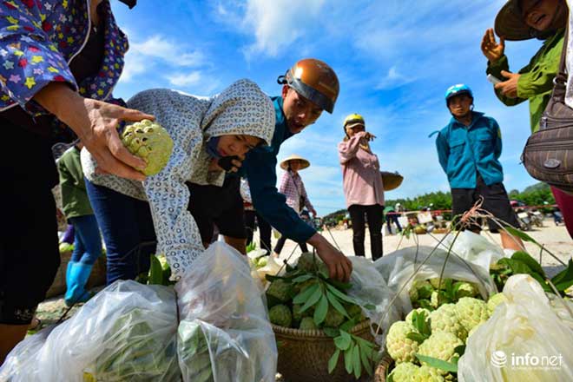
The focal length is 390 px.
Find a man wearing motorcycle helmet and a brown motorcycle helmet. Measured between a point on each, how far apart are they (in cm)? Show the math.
Man wearing motorcycle helmet: at (262, 164), depth: about 153.8 cm
Brown motorcycle helmet: at (313, 82), depth: about 154.2 cm
Difference across the image: about 38.4 cm
Depth difference = 154.2 - 153.8 = 0.4 cm
Straight-line distance = sqrt(difference across the image^2 + depth difference^2) = sqrt(38.4^2 + 0.4^2) = 38.4 cm
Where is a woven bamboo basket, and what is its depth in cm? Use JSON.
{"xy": [62, 275], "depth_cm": 274.1}
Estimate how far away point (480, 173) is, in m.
2.368
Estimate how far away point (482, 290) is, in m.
1.247
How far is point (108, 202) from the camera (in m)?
1.291
